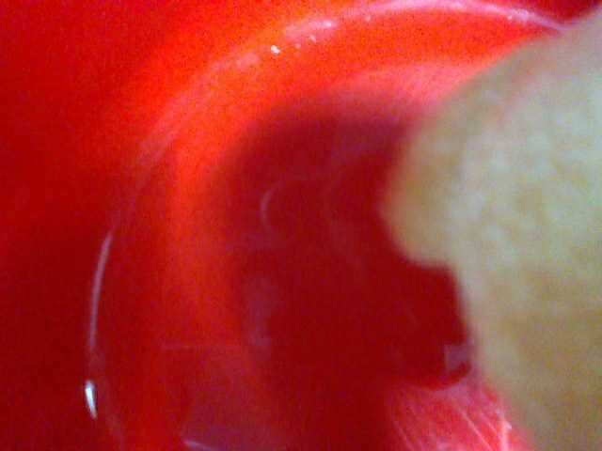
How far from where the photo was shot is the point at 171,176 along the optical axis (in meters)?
0.111

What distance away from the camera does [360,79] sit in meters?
0.111

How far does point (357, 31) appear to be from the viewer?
4.32 inches

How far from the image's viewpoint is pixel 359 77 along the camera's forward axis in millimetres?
111

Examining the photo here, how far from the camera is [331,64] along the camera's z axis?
110 millimetres

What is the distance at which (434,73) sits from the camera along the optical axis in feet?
0.365

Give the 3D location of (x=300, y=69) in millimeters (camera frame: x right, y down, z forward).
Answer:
(0, -30, 110)

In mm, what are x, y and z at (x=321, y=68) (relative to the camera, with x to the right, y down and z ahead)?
(4, -30, 110)

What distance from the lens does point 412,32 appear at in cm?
11.0

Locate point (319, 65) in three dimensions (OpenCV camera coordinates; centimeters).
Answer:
(0.3, -3.1, 11.0)

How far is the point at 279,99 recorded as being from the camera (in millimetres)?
110

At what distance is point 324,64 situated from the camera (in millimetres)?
110
